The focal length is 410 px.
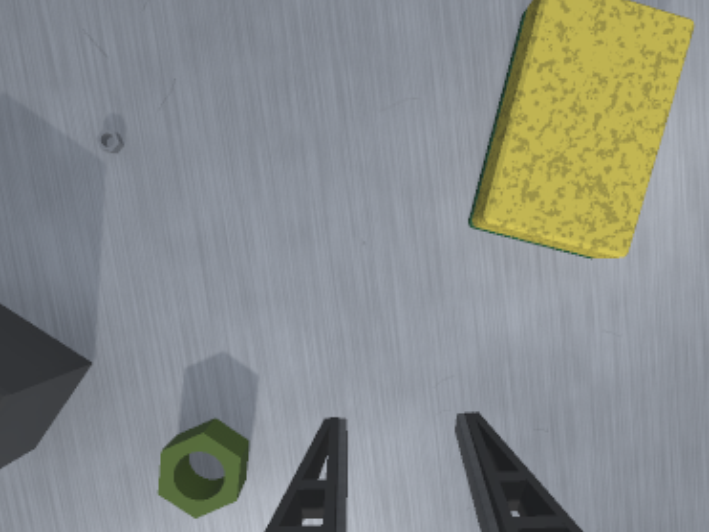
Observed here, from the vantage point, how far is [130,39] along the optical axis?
0.707 feet

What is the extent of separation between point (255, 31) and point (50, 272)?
0.16 meters

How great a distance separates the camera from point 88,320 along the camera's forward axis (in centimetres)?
21.3

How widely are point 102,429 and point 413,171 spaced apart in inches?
8.41

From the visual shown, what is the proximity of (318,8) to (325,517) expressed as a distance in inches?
8.89

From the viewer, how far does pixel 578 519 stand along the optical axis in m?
0.22

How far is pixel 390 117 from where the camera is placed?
0.718 ft

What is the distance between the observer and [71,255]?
0.701ft

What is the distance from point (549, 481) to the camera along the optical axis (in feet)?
0.72

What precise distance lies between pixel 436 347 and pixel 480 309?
3.1cm

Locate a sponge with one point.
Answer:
[580, 121]

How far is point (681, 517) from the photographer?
0.22 m

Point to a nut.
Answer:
[193,485]

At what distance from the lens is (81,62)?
0.21 m

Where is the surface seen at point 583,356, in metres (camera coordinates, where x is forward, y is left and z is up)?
(0.221, -0.127, -0.051)

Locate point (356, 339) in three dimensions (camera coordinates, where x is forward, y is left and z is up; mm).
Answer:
(217, -1, -41)
